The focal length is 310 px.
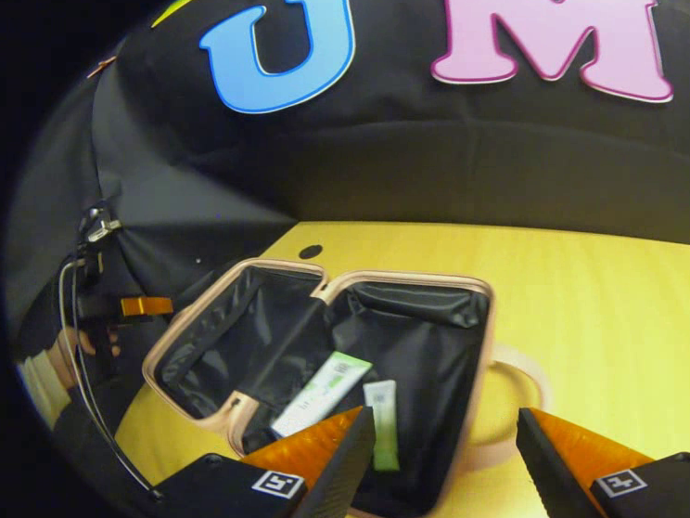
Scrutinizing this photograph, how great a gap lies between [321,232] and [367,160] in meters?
0.264

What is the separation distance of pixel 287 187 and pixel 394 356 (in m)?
0.457

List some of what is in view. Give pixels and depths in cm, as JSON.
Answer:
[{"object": "tabletop", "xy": [641, 352], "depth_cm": 21.2}, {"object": "suitcase", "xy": [409, 389], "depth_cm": 29.0}]

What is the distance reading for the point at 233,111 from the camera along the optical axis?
0.494 meters

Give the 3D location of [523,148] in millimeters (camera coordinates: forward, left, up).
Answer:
(367, -254, 203)

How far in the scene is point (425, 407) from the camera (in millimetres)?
264

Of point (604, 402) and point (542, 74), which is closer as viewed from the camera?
point (604, 402)

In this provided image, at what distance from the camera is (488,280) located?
16.63 inches

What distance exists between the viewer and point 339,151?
50.7cm

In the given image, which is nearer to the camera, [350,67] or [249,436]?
[249,436]

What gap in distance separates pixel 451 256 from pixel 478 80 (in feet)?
1.120

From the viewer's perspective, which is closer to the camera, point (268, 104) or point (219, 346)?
point (219, 346)

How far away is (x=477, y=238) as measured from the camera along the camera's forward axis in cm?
52.9

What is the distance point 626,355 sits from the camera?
0.727ft

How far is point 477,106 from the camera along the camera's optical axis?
0.349m

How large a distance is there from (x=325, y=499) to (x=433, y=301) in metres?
0.313

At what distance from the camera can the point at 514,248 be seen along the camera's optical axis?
0.473 metres

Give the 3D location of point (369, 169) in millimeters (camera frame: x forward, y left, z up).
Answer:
(520, -36, 183)
